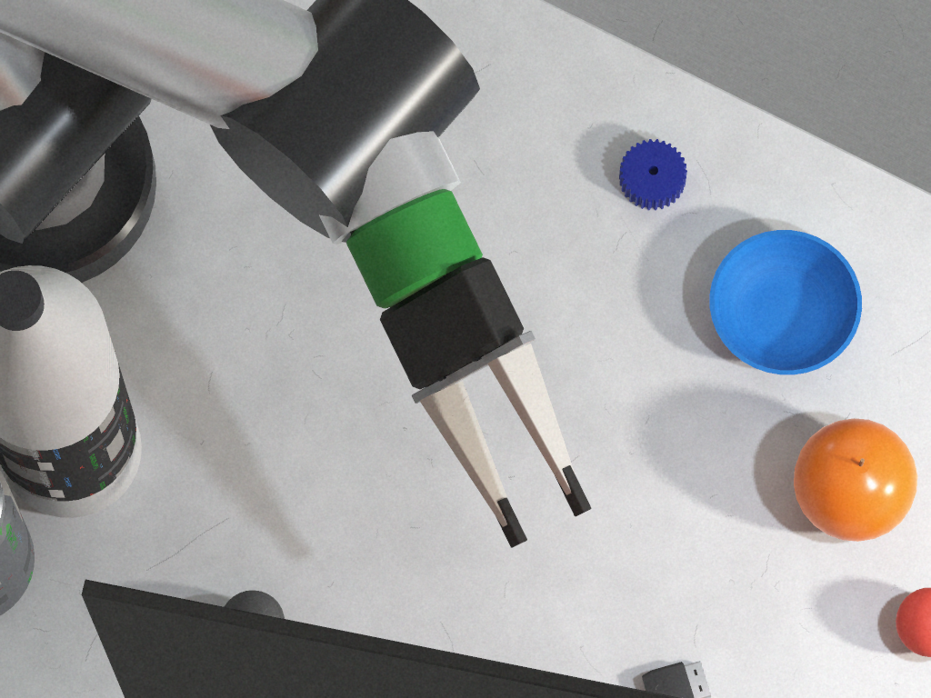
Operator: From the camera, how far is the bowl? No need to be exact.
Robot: 2.4 m
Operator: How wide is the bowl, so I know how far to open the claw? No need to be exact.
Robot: 0.1 m
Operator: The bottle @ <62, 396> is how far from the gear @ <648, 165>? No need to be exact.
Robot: 0.5 m
